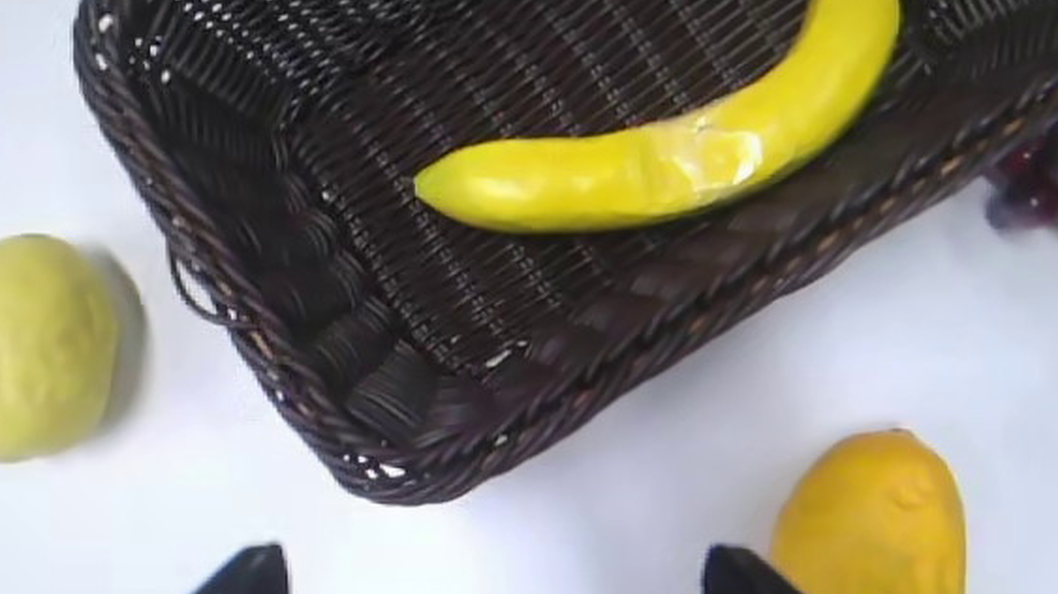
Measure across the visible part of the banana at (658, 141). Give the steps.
Physical span ~ 15.7 cm
Opposite edges: (499, 231), (899, 7)
Span in the image = sqrt((899 - 499)**2 + (231 - 7)**2) = 458 px
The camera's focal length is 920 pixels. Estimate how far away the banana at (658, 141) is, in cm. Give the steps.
Depth = focal length * physical span / span in the image = 920 * 15.7 / 458 = 31.5 cm
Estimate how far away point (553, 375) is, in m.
0.27
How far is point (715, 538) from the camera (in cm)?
35.8
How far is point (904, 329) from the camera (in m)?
0.35
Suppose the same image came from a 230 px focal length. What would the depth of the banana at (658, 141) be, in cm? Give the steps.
Depth = focal length * physical span / span in the image = 230 * 15.7 / 458 = 7.9 cm
